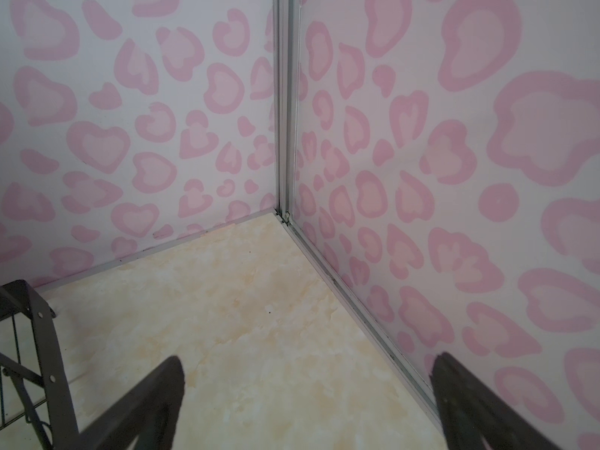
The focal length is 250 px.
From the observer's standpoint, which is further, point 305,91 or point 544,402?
point 305,91

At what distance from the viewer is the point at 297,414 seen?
1.022ft

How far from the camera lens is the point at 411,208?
12.96 inches

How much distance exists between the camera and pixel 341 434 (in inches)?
11.80

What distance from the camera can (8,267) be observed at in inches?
15.87

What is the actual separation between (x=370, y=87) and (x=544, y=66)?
0.178 metres

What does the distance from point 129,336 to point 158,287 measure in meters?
0.081

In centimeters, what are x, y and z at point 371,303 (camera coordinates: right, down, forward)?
(13.2, 13.5, 45.8)

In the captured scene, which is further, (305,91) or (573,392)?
(305,91)

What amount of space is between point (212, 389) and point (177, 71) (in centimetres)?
42.2

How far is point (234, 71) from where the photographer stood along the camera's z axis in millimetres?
417

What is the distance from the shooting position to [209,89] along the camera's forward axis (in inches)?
16.28

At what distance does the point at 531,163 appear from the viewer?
212 millimetres

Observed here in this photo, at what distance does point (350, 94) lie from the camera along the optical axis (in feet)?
1.191

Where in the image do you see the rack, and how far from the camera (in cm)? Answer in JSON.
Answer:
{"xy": [46, 331], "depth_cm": 32.2}

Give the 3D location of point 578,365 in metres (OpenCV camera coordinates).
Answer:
(0.254, 0.120, 0.222)

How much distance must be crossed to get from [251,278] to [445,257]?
0.309 m

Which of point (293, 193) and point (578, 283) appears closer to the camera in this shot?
point (578, 283)
